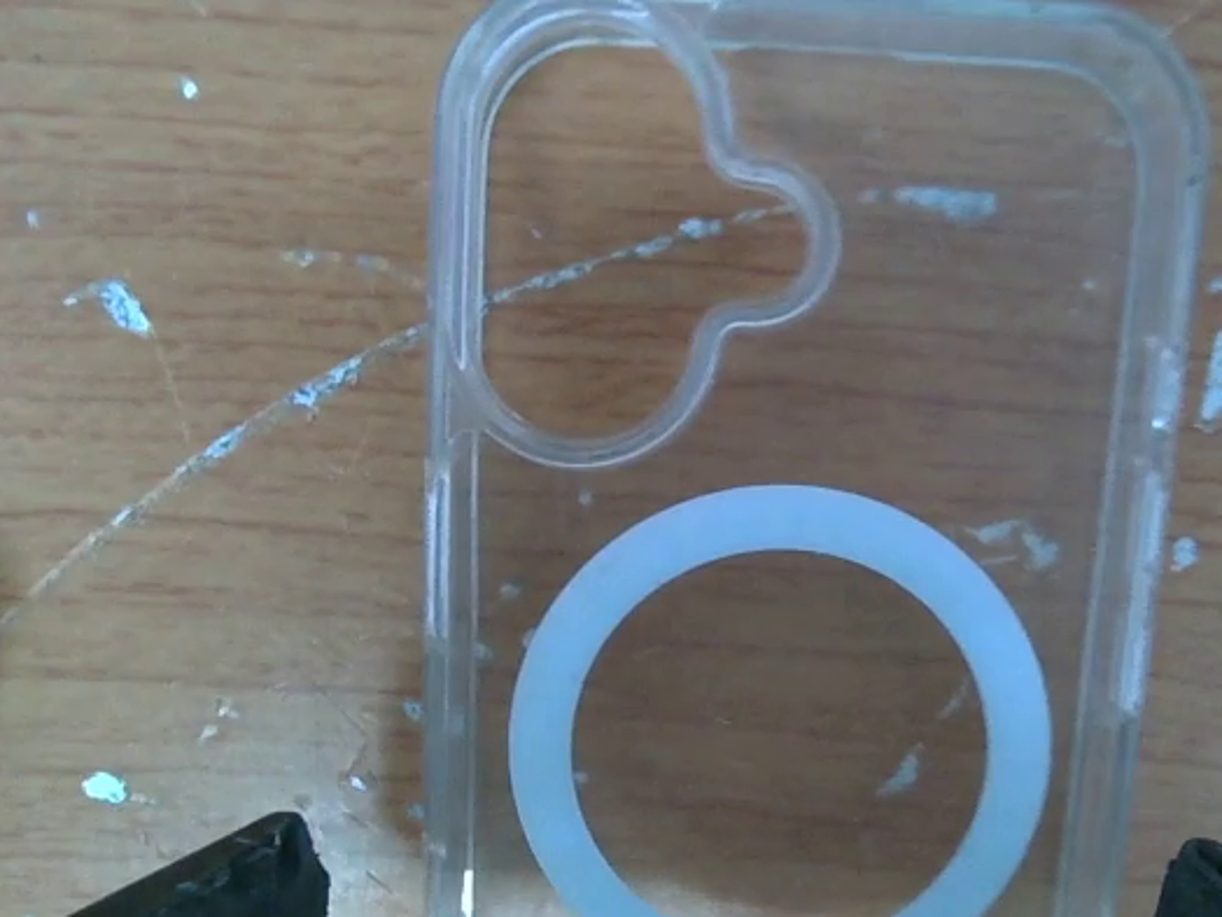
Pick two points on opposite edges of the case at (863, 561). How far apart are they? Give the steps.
Physical size ≈ 8.3 cm
Edges: (426, 557), (1159, 565)
Size in pixels = √((1159 - 426)² + (565 - 557)²) = 733 px
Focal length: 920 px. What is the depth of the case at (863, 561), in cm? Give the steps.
Distance = focal length × physical size / size in pixels = 920 × 8.3 / 733 = 10.4 cm
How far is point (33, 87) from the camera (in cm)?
9.6
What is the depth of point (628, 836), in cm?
10.7
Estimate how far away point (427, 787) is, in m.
0.107
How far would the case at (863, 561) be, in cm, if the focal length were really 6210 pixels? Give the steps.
Distance = focal length × physical size / size in pixels = 6210 × 8.3 / 733 = 70.3 cm
